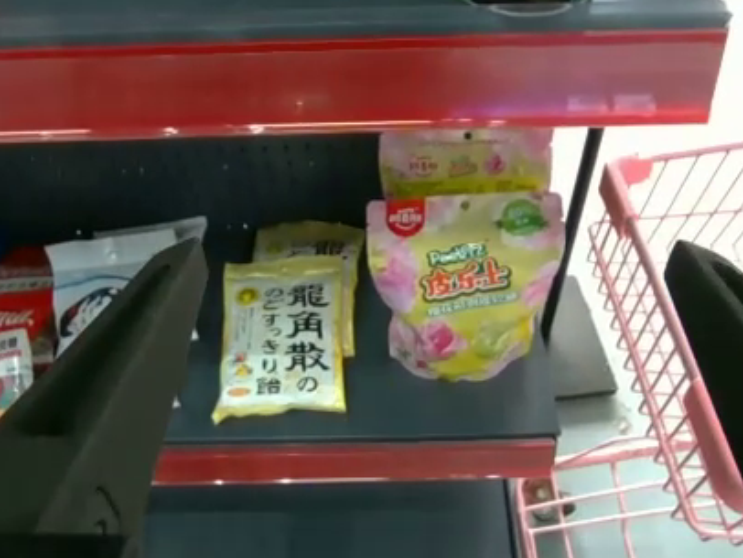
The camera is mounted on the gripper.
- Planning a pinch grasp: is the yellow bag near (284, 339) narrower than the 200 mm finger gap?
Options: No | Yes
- Yes
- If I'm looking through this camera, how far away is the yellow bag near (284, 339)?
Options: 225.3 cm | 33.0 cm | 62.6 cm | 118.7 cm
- 62.6 cm
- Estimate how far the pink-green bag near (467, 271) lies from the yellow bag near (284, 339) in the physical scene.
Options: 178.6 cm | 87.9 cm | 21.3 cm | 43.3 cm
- 21.3 cm
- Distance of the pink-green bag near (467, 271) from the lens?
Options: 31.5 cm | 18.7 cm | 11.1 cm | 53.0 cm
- 53.0 cm
